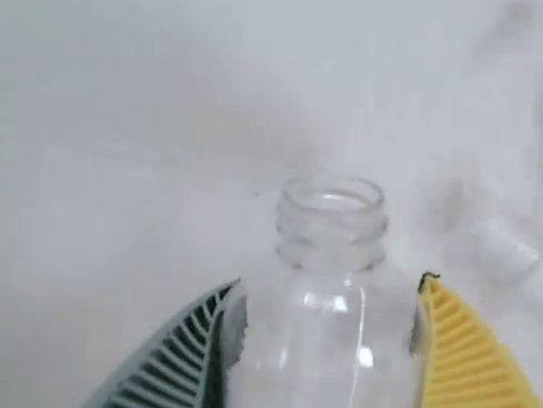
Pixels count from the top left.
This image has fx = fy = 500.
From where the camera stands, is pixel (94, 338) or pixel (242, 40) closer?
pixel (242, 40)

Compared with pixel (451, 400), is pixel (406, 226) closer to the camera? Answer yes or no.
no

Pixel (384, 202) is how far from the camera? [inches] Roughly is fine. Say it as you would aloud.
six inches

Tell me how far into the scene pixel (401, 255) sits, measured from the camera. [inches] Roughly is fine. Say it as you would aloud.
six inches

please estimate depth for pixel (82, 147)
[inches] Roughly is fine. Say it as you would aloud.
seven inches

